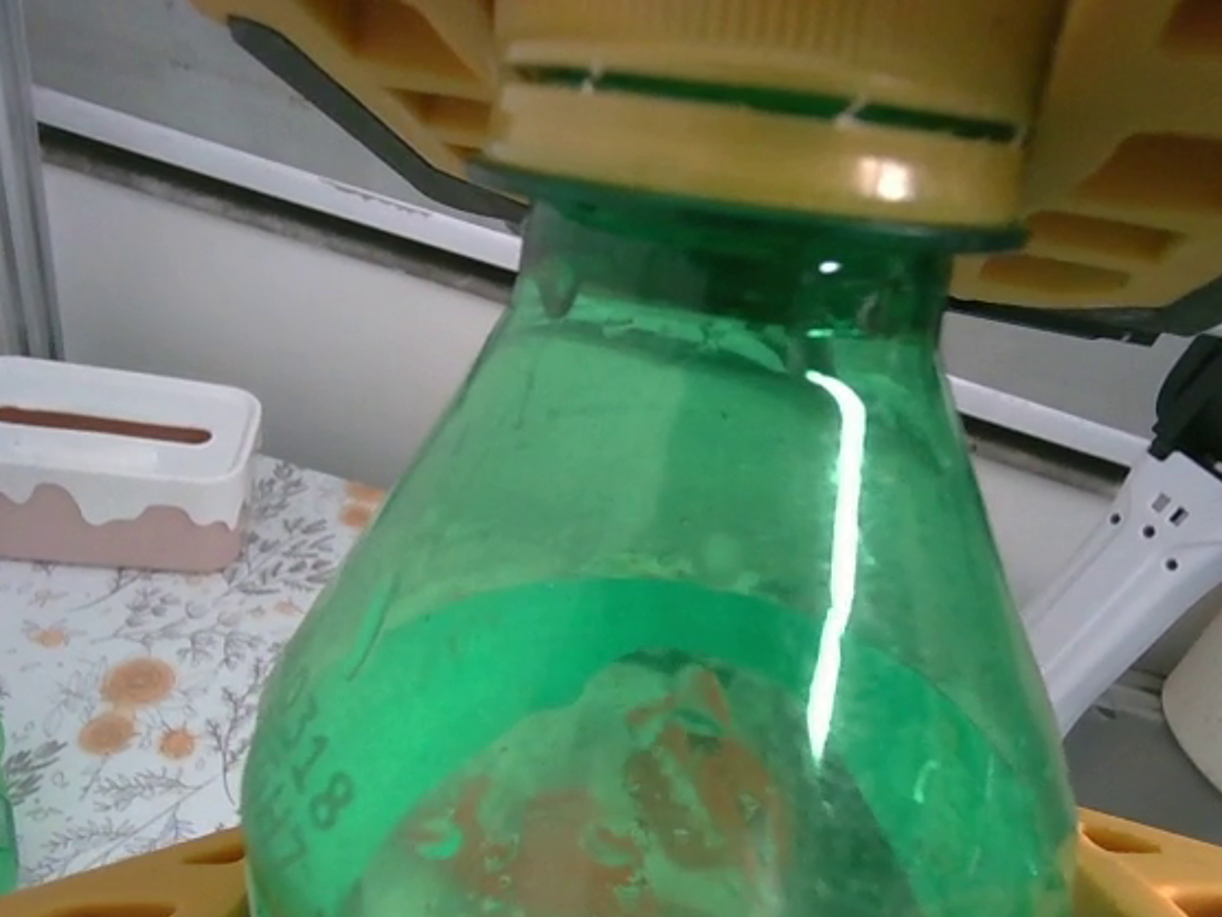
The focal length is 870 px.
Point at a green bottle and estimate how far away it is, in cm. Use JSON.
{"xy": [657, 746], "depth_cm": 5.7}
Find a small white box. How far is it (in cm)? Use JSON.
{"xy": [86, 466], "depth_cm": 54.8}
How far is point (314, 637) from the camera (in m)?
0.067
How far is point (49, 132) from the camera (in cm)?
73.1
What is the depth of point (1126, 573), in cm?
40.6
